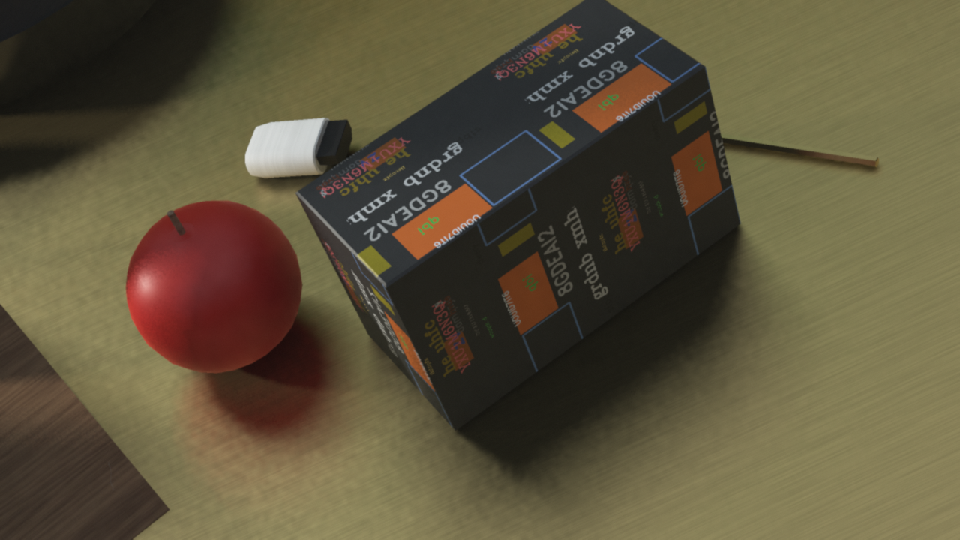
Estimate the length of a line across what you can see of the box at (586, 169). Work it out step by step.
Actual span ≈ 14.4 cm
Opposite edges: (361, 320), (710, 88)
Span in pixels = √((710 − 361)² + (320 − 88)²) = 419 px
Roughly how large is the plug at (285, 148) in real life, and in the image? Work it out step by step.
Actual span ≈ 4.3 cm
Opposite edges: (247, 151), (349, 144)
Span in pixels = √((349 − 247)² + (151 − 144)²) = 102 px
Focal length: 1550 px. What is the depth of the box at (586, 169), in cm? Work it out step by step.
Distance from the camera = focal length × actual span ÷ span in pixels = 1550 × 14.4 ÷ 419 = 53.3 cm
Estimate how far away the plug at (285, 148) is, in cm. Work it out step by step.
Distance from the camera = focal length × actual span ÷ span in pixels = 1550 × 4.3 ÷ 102 = 65.3 cm
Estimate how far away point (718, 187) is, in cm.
53.3
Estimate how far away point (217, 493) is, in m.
0.535
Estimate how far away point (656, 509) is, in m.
0.482
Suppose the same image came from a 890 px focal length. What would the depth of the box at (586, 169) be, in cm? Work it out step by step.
Distance from the camera = focal length × actual span ÷ span in pixels = 890 × 14.4 ÷ 419 = 30.6 cm
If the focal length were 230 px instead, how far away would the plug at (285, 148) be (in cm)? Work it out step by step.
Distance from the camera = focal length × actual span ÷ span in pixels = 230 × 4.3 ÷ 102 = 9.7 cm
